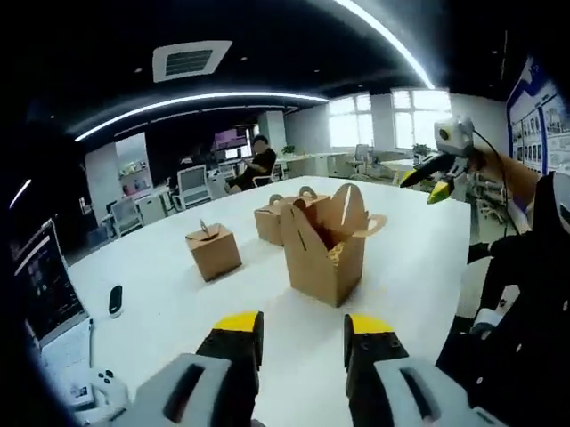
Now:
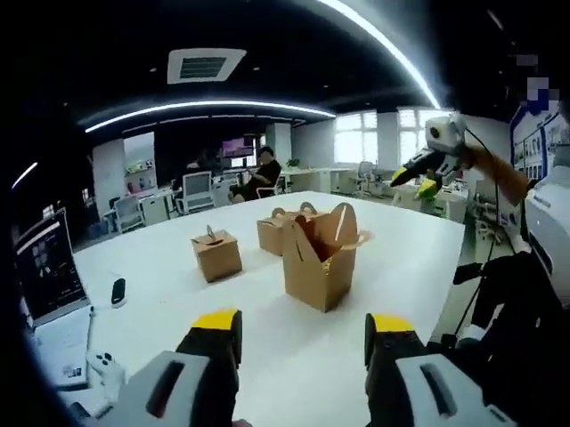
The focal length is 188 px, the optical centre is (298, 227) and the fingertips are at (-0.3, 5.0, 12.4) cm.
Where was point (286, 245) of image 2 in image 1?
[286, 233]
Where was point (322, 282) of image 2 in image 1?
[331, 274]
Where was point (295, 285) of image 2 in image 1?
[300, 277]
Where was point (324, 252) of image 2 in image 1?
[330, 239]
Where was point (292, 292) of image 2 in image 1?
[298, 285]
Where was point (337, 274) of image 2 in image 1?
[347, 265]
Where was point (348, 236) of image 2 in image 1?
[356, 220]
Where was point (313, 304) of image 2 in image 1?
[322, 298]
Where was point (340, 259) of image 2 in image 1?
[351, 248]
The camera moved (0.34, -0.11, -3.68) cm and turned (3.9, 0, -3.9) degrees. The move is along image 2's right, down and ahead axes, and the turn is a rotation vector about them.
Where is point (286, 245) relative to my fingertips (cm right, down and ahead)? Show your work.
In image 1: (286, 233)
Lens distortion: small
Without the rotation = (286, 233) rotated by (-3.9, 0, 3.9) degrees = (285, 245)
Shift in x = 285 - 286 = -1 px, too small to triangulate
Estimated depth ≈ 30.7 cm
Right of the camera = (x - centre x) × depth / focal length = (286 - 298) × 30.7 / 188 = -2.0 cm
Down from the camera = (y - centre y) × depth / focal length = (245 - 227) × 30.7 / 188 = 2.9 cm
Offset = (right, down, depth) - fingertips = (-2.0, 2.9, 30.7) - (-0.3, 5.0, 12.4) = (-1.7, -2.1, 18.3) cm
Between the fingers? no
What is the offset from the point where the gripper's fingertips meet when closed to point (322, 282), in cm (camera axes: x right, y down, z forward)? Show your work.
In image 1: (331, 274)
Lens distortion: small
Without the rotation = (331, 274) rotated by (-3.9, 0, 3.9) degrees = (328, 290)
Shift in y = 290 - 282 = 8 px, too small to triangulate
Estimated depth ≈ 28.5 cm
Right of the camera ≈ 3.7 cm
Down from the camera ≈ 8.6 cm
Offset = (right, down, depth) - fingertips = (3.7, 8.6, 28.5) - (-0.3, 5.0, 12.4) = (4.0, 3.6, 16.1) cm
Between the fingers? no
